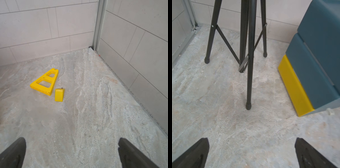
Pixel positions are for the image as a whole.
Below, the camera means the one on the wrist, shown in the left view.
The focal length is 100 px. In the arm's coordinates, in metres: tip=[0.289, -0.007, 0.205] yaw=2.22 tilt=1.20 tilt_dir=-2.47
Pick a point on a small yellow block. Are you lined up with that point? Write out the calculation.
Small yellow block: pixel (58, 94)
Where the gripper would land if it went straight down: (77, 164)
Offset right in the image ≈ -0.062 m
Offset up in the image ≈ 0.190 m
Image right, in the arm's axes = (cos(yaw), sin(yaw)) = (cos(2.22), sin(2.22)) = (-0.605, 0.797)
Image up, in the arm's axes = (-sin(yaw), cos(yaw)) = (-0.797, -0.605)
Move = offset right × image right + offset up × image up = -0.062 × (-0.605, 0.797) + 0.190 × (-0.797, -0.605) = (-0.114, -0.164) m
Target = tip + move = (0.289, -0.007) + (-0.114, -0.164) = (0.175, -0.171) m
Length of the move = √((-0.114)² + (-0.164)²) = 0.200 m
Lined up (within 0.02 m)? 0.200 ≥ 0.02, so no
